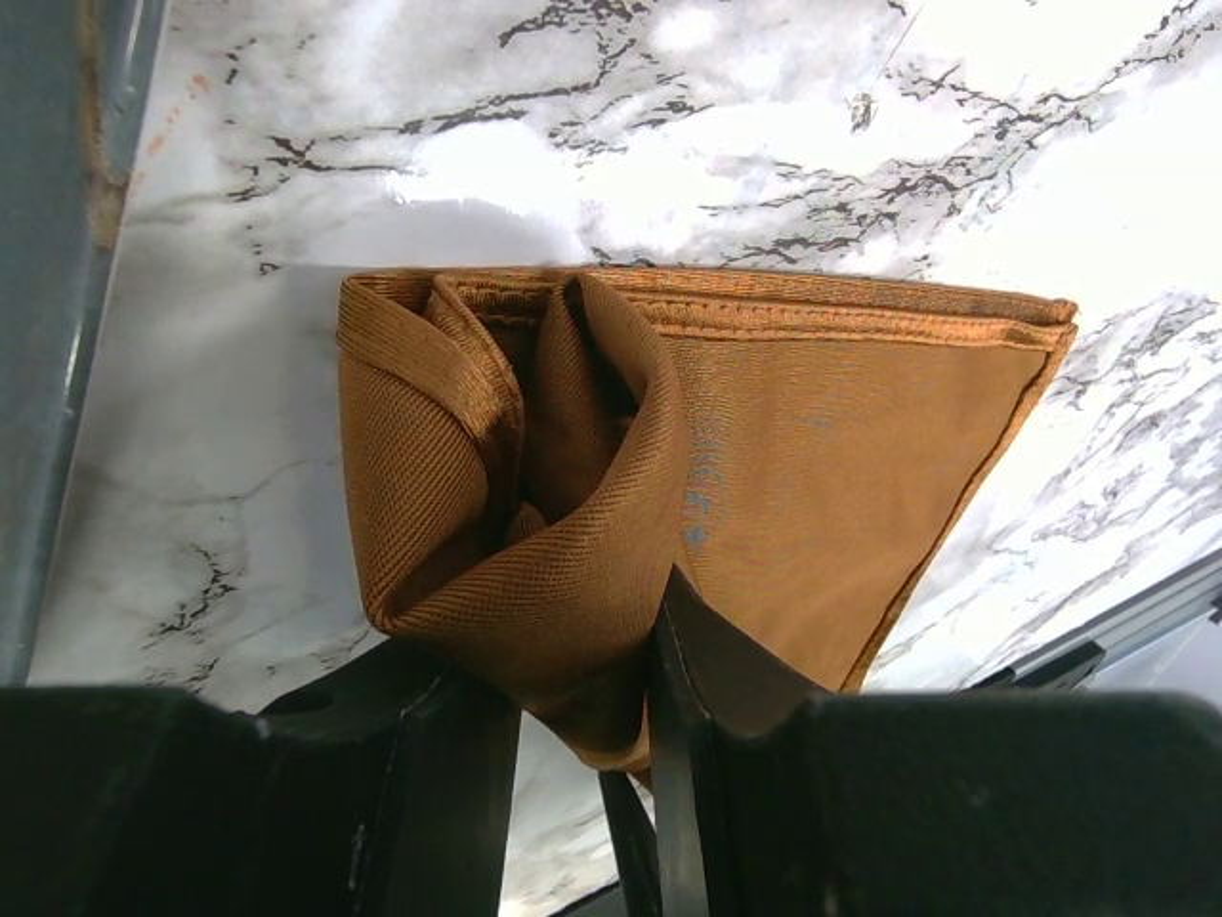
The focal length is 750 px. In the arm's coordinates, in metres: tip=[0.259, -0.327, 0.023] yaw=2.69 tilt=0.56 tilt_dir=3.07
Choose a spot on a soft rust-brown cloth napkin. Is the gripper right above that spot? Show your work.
Soft rust-brown cloth napkin: pixel (562, 434)
Going straight down, the gripper lands at: (565, 537)
Error right in the image ≈ -0.006 m
Error up in the image ≈ 0.038 m
Image right, in the arm's axes = (cos(yaw), sin(yaw)) = (cos(2.69), sin(2.69)) = (-0.900, 0.436)
Image up, in the arm's axes = (-sin(yaw), cos(yaw)) = (-0.436, -0.900)
Move = error right · image right + error up · image up = -0.006 · (-0.900, 0.436) + 0.038 · (-0.436, -0.900) = (-0.011, -0.037) m
Goal = tip + move = (0.259, -0.327) + (-0.011, -0.037) = (0.248, -0.364) m
Distance to move = √((-0.011)² + (-0.037)²) = 0.039 m
Lined up (within 0.02 m)? 0.039 ≥ 0.02, so no
